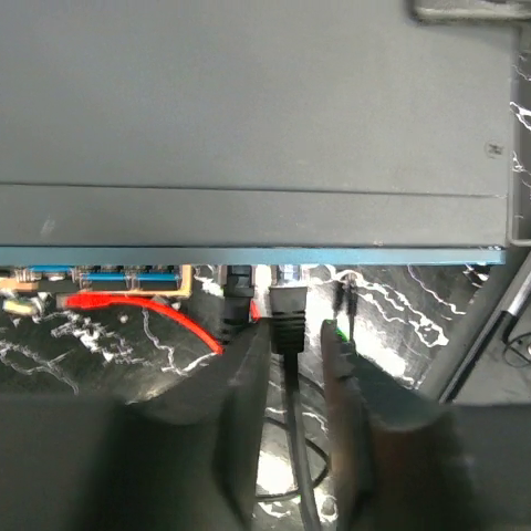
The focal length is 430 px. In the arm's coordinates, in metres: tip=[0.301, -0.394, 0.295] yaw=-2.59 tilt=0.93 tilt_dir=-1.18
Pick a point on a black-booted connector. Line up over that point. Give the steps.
Black-booted connector: at (289, 299)
Spot straight below the gripper: (293, 325)
Error right in the picture ≈ -0.005 m
Error up in the picture ≈ 0.010 m
Picture right, in the arm's axes = (cos(yaw), sin(yaw)) = (cos(-2.59), sin(-2.59)) = (-0.852, -0.524)
Picture up, in the arm's axes = (-sin(yaw), cos(yaw)) = (0.524, -0.852)
Move = error right × picture right + error up × picture up = -0.005 × (-0.852, -0.524) + 0.010 × (0.524, -0.852) = (0.010, -0.006) m
Goal = tip + move = (0.301, -0.394) + (0.010, -0.006) = (0.311, -0.400) m
Distance to move = √(0.010² + (-0.006)²) = 0.012 m
Already lined up (within 0.02 m)? 0.012 < 0.02, so yes
